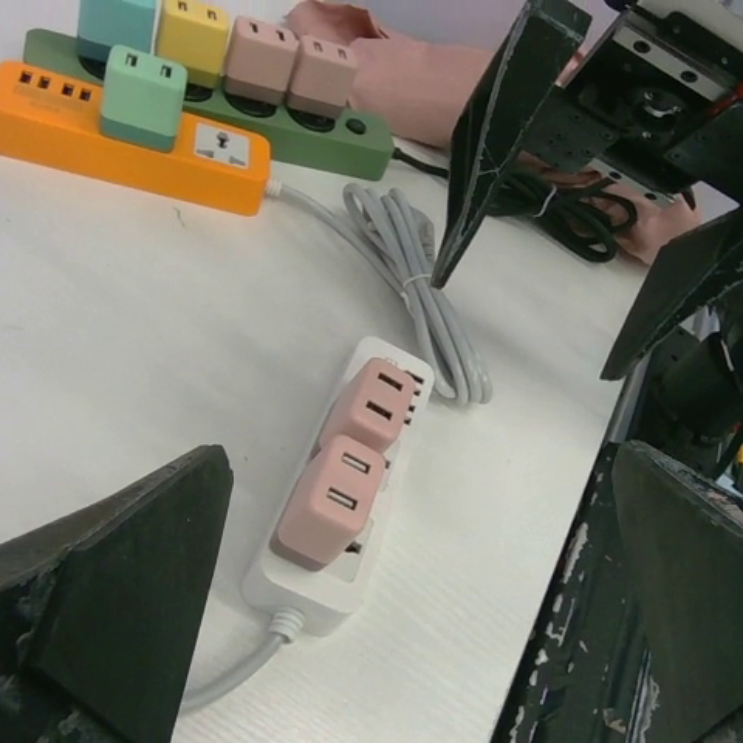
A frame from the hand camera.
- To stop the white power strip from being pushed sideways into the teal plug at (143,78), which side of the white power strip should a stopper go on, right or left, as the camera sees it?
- left
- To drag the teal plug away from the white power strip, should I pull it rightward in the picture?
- no
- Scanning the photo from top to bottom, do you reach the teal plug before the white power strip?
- yes
